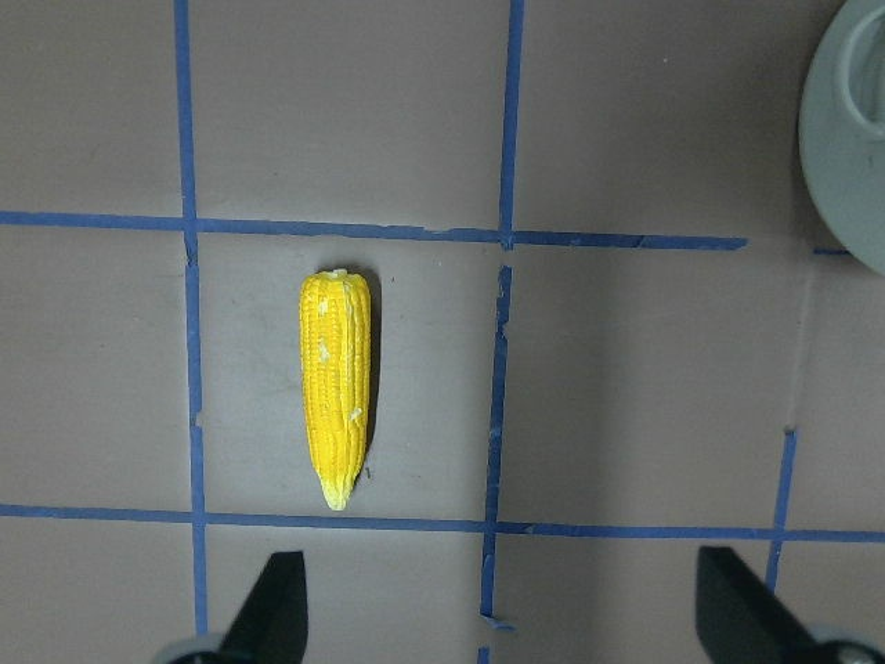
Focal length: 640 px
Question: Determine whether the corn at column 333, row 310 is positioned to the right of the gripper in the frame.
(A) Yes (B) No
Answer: B

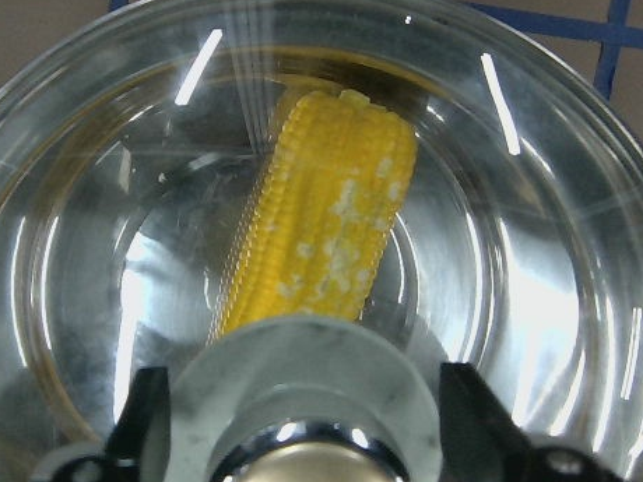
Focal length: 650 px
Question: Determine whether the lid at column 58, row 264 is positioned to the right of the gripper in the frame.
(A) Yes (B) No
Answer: B

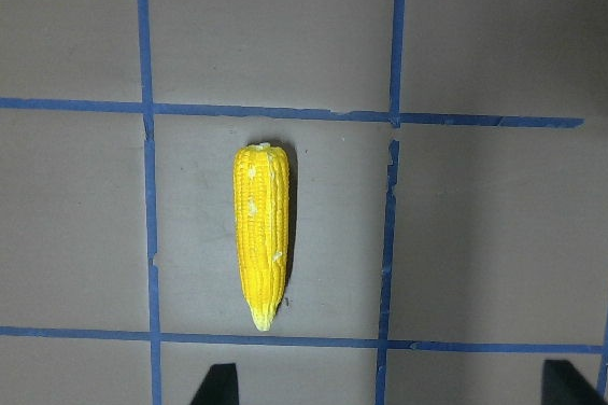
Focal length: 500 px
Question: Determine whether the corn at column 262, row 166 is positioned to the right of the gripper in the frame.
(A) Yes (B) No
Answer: B

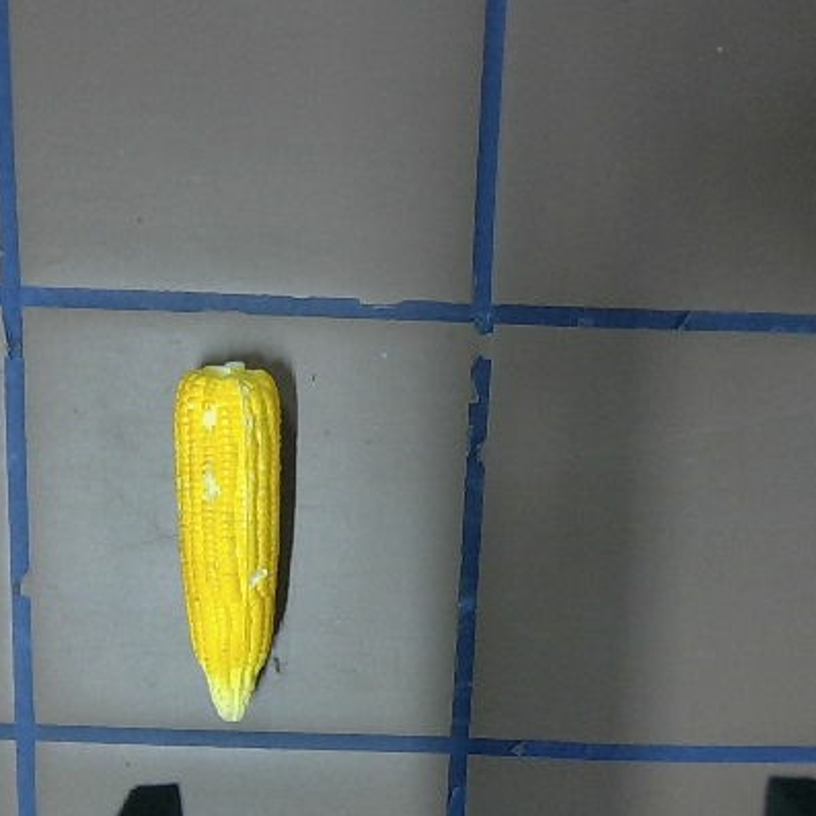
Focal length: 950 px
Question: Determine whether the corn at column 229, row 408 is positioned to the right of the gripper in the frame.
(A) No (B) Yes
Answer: A

